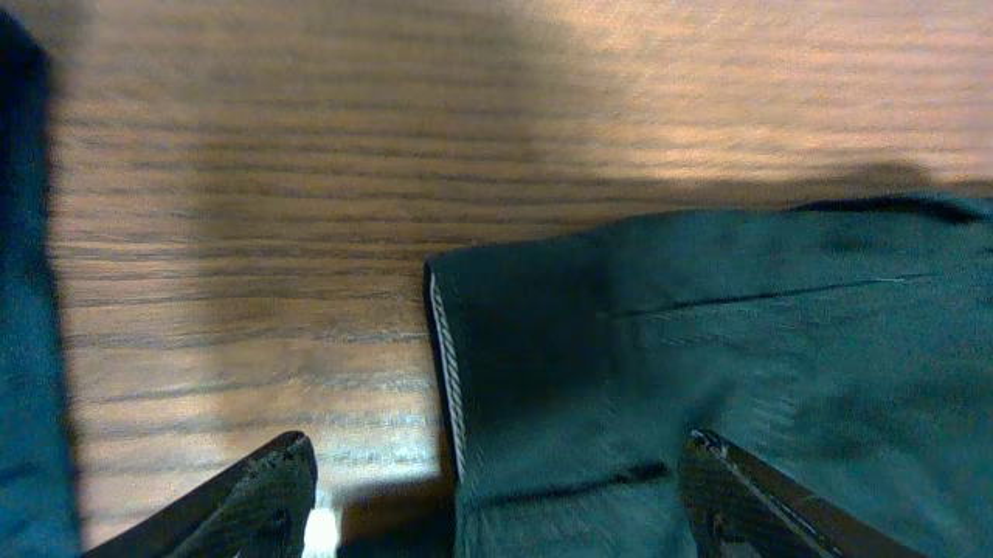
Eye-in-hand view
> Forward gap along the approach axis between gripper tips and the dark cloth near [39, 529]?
The dark cloth near [39, 529]: 0.006 m.
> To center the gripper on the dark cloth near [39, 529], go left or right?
Left, judging by the image.
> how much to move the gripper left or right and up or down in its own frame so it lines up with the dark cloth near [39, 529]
Move the gripper 0.103 m left and 0.028 m down.
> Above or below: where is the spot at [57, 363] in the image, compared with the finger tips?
The spot at [57, 363] appears above the finger tips in the image.
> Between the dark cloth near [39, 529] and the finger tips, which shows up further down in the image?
In the image, the dark cloth near [39, 529] appears further down.
